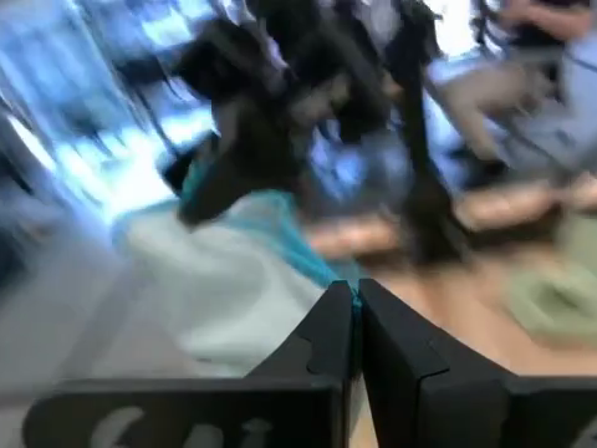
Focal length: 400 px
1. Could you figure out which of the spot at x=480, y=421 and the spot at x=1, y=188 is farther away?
The spot at x=1, y=188.
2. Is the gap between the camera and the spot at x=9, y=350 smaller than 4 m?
Yep.
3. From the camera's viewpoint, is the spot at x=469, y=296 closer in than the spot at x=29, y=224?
Yep.
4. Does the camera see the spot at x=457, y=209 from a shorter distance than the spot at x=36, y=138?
Yep.
